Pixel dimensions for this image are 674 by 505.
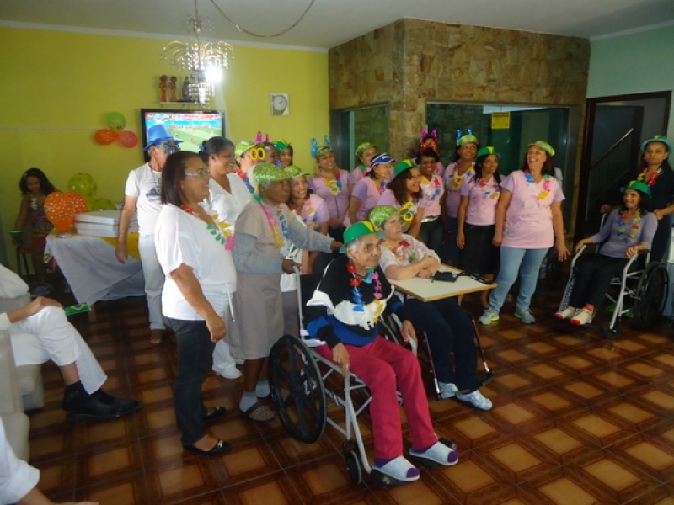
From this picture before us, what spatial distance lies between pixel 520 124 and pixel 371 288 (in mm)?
5621

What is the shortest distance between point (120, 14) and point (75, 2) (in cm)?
49

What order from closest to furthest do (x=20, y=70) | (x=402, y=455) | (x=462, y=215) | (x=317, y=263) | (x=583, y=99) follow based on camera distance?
(x=402, y=455) < (x=317, y=263) < (x=462, y=215) < (x=20, y=70) < (x=583, y=99)

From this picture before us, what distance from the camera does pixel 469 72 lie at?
550cm

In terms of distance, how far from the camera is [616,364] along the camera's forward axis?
3.38m

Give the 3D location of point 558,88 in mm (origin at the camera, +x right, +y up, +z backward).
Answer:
(2768, 2051, -6074)

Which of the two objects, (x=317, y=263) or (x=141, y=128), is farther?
(x=141, y=128)

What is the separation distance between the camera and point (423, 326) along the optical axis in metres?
2.85

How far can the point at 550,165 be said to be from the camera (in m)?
3.94

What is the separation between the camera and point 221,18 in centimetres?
491

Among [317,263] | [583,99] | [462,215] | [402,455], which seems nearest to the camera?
[402,455]

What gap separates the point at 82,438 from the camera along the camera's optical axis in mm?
2605

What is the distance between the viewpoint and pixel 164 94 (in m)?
5.76

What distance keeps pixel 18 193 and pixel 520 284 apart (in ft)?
18.0

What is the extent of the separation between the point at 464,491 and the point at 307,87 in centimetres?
556

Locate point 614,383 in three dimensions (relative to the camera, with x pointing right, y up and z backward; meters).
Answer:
(1.79, -0.84, -3.12)

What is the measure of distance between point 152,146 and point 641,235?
150 inches

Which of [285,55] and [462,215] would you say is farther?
[285,55]

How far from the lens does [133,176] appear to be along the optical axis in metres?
3.53

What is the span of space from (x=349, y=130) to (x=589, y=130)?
315 centimetres

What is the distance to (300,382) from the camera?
7.96 feet

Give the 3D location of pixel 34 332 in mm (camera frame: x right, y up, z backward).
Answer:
(-1576, -419, -2525)

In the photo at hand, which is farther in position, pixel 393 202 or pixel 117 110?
pixel 117 110
